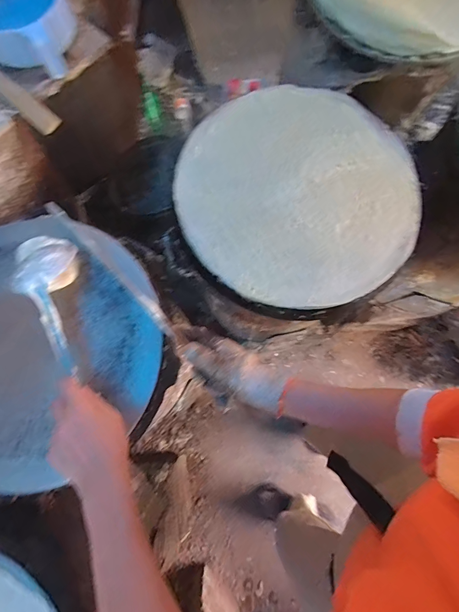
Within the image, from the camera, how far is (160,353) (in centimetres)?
47.4

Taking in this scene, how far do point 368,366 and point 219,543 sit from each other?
821mm

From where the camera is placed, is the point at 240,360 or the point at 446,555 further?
the point at 240,360

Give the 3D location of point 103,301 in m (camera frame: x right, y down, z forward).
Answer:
(-0.179, -0.006, 0.485)

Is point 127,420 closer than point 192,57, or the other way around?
point 127,420

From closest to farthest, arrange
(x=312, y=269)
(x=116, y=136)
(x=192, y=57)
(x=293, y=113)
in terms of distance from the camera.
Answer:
(x=312, y=269), (x=293, y=113), (x=116, y=136), (x=192, y=57)

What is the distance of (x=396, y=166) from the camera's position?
53.5cm

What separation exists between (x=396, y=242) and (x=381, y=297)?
0.476 metres

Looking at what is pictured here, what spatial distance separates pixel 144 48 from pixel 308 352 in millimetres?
1455

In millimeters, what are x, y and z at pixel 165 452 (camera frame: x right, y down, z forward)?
(-230, 523, 1220)

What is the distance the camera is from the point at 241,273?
1.617ft

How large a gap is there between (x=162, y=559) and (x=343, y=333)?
910mm

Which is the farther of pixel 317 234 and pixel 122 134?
pixel 122 134

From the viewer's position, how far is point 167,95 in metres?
1.444

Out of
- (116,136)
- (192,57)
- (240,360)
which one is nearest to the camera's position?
(240,360)

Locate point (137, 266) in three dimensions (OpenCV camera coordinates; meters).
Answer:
(-0.134, -0.058, 0.497)

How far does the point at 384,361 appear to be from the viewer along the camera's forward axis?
131.4 centimetres

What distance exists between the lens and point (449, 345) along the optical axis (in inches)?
47.07

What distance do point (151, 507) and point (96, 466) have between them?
510mm

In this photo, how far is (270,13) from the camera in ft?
4.078

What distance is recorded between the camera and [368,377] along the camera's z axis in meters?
1.290

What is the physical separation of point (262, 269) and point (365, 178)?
0.219 m

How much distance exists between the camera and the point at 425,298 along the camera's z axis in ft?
2.658
